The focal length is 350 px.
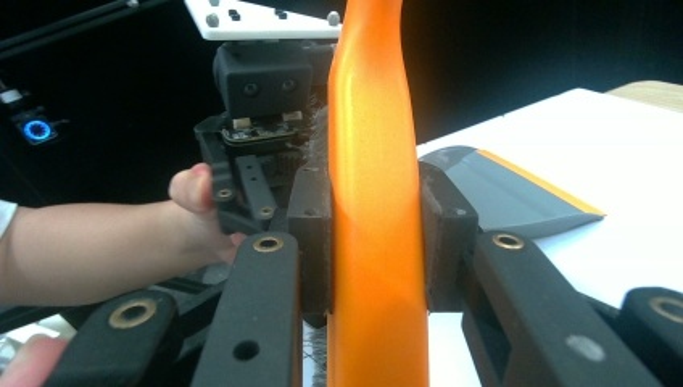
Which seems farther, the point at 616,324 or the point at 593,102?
the point at 593,102

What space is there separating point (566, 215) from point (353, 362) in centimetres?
27.3

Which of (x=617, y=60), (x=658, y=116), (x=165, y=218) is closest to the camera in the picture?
(x=165, y=218)

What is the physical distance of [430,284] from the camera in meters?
0.082

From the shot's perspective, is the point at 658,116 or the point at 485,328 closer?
the point at 485,328

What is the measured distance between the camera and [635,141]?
373mm

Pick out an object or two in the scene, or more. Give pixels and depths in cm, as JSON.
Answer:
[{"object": "handle", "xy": [374, 200], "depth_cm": 8.3}]

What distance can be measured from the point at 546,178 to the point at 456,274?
13.54 inches

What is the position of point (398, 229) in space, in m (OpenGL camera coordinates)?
(0.014, -0.009, -0.084)

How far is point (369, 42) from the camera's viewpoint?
0.088 m

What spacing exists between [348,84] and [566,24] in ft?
4.214

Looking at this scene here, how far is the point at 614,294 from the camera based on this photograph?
9.46 inches

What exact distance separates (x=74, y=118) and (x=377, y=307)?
102.6cm

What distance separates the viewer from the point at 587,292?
0.248 m

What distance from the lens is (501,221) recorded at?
332 millimetres

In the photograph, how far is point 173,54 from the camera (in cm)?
80.6

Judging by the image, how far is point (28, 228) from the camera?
12.53 inches

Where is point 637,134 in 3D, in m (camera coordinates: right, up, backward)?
(0.327, 0.065, -0.383)
